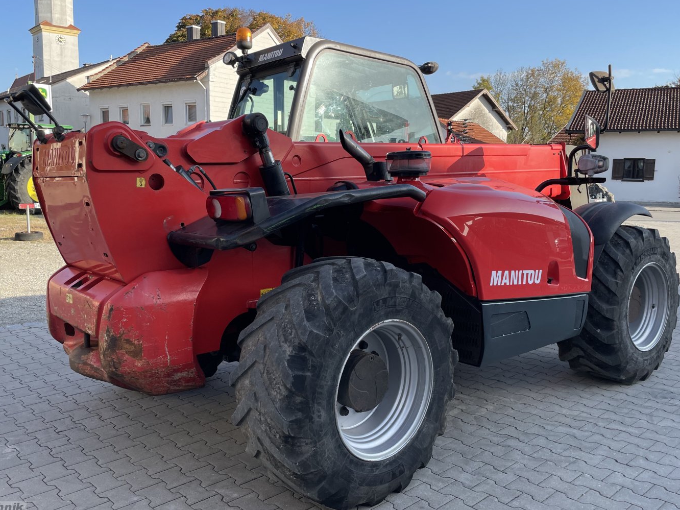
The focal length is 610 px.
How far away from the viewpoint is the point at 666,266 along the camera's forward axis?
4681mm

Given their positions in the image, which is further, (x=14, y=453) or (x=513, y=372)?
(x=513, y=372)

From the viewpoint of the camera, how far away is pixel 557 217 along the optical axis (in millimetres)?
3599

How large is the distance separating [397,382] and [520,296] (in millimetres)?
913

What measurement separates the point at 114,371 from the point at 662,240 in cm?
396

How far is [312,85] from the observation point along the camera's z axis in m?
3.68

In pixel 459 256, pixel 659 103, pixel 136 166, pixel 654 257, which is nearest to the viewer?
pixel 136 166

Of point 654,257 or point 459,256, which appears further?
point 654,257

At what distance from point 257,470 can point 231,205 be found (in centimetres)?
146

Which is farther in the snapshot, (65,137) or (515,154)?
(515,154)

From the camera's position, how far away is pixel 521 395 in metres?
4.35

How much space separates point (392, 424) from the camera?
3004 mm

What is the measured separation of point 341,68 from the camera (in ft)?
12.6

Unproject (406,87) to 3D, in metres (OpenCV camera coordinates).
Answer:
(0.46, -1.16, 4.23)

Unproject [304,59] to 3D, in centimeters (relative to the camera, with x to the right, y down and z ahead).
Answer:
(-21, -117, 367)

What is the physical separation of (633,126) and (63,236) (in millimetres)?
37457

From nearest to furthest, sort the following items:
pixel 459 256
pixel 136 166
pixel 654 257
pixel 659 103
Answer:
1. pixel 136 166
2. pixel 459 256
3. pixel 654 257
4. pixel 659 103

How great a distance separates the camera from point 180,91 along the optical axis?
3200 cm

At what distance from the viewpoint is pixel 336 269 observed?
269 centimetres

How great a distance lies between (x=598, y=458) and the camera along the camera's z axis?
337 centimetres

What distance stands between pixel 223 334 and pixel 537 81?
4582cm

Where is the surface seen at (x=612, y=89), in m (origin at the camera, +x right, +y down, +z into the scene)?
(1.80, -1.10, 4.09)

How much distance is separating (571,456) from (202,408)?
2264 mm
